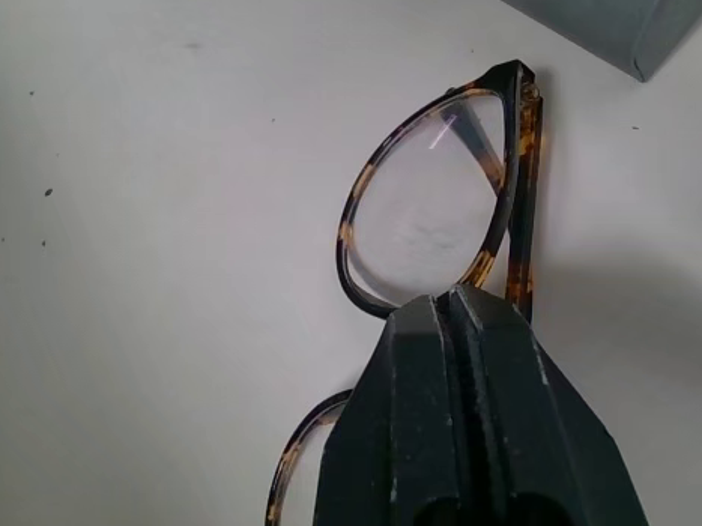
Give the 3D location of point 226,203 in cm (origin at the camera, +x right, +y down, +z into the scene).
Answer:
(-3.3, -1.6, 16.2)

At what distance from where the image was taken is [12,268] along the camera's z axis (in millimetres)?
185

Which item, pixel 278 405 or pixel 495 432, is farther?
pixel 278 405

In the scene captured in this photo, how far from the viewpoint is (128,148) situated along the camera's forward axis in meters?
0.183

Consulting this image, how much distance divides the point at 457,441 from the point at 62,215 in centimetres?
15.9

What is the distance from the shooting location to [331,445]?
66mm

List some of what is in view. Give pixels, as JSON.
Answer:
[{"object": "glasses", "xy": [420, 224]}]

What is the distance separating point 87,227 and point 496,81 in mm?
123

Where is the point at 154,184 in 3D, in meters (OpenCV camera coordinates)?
(-0.057, -0.023, 0.175)

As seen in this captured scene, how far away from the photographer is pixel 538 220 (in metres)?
0.124

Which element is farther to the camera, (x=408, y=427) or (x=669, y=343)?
(x=669, y=343)

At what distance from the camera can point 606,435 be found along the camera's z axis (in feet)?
0.207

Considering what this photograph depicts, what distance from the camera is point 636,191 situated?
118mm

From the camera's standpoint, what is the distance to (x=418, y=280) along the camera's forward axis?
0.432 ft

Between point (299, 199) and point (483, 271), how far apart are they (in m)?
0.054

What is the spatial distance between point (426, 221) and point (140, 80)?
0.367ft

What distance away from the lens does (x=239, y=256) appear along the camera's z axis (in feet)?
0.508

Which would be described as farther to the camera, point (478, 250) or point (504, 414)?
point (478, 250)
